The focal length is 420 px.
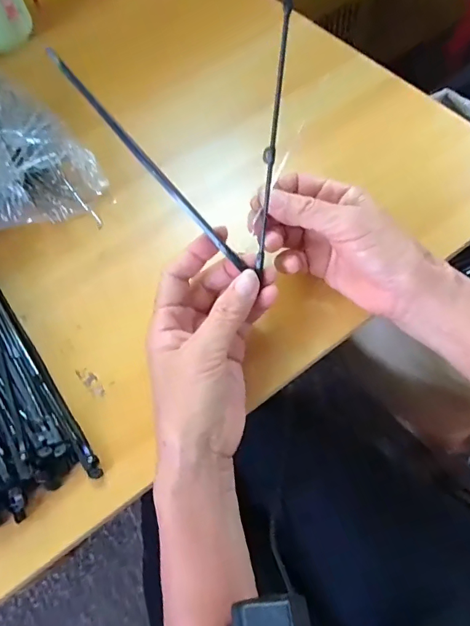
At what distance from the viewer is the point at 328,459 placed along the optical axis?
420 mm

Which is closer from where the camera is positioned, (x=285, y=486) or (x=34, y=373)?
(x=34, y=373)

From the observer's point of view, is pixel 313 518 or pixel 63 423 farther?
pixel 313 518

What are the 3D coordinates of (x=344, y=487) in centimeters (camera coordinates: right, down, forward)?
(10.6, 16.9, 40.5)

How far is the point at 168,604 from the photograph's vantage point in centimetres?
22.7

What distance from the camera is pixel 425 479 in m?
0.39

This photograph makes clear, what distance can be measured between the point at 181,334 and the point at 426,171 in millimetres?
332

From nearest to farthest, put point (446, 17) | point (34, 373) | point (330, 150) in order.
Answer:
point (34, 373) → point (330, 150) → point (446, 17)

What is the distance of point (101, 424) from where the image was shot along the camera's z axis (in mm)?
291

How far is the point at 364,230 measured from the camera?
0.26m

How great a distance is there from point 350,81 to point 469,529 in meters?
0.45

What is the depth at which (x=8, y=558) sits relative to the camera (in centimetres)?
26.8

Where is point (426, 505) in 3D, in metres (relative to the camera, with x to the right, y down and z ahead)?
(0.174, 0.175, 0.381)

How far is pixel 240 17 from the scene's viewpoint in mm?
517

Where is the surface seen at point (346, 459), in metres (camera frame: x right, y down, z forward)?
(0.111, 0.146, 0.418)

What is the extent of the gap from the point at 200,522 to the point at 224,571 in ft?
0.09

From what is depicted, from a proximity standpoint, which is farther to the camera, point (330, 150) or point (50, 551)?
point (330, 150)

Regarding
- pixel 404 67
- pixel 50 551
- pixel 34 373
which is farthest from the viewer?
pixel 404 67

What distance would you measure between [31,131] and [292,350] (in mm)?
313

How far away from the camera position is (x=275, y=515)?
0.39 meters

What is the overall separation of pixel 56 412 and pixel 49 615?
60.8cm

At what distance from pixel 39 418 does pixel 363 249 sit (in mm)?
241

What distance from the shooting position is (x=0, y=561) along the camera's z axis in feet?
0.88
